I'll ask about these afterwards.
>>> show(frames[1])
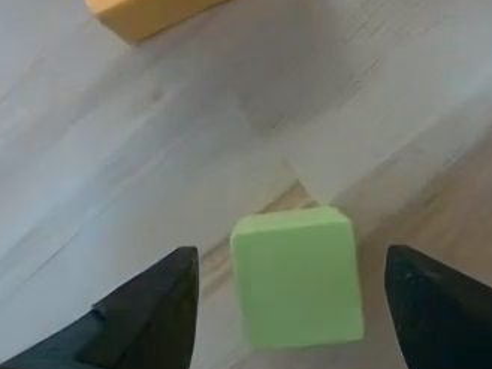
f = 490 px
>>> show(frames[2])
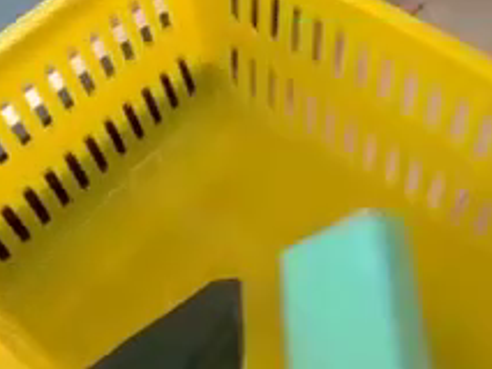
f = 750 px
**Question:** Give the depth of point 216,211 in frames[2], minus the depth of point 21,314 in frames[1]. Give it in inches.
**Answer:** 2 in.

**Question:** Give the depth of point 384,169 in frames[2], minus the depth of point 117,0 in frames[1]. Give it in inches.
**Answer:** 4 in.

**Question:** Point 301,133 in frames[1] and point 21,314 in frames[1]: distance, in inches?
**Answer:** 4 in.

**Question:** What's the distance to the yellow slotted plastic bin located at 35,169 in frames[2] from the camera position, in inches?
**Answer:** 8 in.

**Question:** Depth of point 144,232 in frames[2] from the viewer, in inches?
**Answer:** 8 in.

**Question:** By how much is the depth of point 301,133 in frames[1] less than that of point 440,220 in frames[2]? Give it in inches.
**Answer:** 2 in.

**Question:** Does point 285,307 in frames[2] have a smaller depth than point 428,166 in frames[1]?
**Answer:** No.

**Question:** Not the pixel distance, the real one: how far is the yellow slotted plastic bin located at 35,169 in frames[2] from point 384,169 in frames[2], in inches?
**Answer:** 4 in.

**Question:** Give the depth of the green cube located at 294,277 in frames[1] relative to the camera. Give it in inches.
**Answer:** 4 in.

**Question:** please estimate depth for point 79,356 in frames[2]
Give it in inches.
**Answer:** 7 in.

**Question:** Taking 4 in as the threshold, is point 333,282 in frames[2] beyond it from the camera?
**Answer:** Yes.

